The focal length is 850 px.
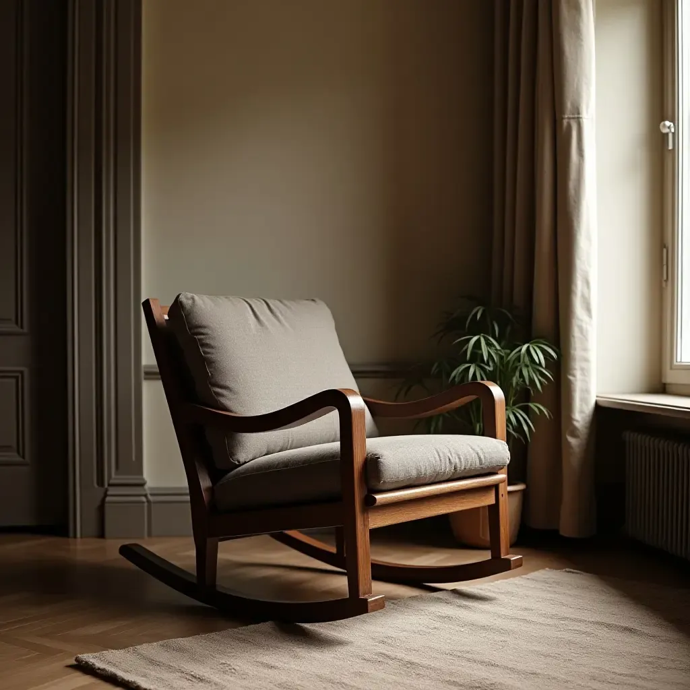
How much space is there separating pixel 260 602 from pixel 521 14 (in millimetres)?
2316

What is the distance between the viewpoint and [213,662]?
179 centimetres

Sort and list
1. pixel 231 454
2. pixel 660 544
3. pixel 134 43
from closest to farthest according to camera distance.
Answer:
pixel 231 454 → pixel 660 544 → pixel 134 43

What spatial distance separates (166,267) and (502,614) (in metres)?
1.86

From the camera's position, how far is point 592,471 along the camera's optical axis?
2.96m

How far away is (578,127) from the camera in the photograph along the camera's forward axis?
9.65 ft

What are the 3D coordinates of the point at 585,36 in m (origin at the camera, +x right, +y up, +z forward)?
(0.83, 1.06, 2.94)

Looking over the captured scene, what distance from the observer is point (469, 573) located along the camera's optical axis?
2258mm

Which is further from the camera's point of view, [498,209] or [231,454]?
[498,209]

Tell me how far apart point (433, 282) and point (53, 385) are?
1.55 metres

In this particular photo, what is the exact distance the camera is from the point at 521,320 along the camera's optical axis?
10.3ft

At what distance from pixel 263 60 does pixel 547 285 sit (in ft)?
4.61

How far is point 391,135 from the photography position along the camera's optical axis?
3.39 metres

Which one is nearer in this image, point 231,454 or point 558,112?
point 231,454

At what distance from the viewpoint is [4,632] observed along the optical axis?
2.04 meters

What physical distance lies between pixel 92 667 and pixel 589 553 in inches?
69.1

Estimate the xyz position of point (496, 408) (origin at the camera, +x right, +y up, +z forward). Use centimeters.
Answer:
(41, -17, 229)

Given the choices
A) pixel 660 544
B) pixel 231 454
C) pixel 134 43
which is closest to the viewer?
pixel 231 454

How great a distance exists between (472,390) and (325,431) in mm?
426

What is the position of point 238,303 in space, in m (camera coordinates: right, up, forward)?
(-0.30, 0.12, 2.42)

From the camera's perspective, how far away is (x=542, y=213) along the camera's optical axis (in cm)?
300

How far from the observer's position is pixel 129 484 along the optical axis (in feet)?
10.6

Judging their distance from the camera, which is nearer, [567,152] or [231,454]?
[231,454]
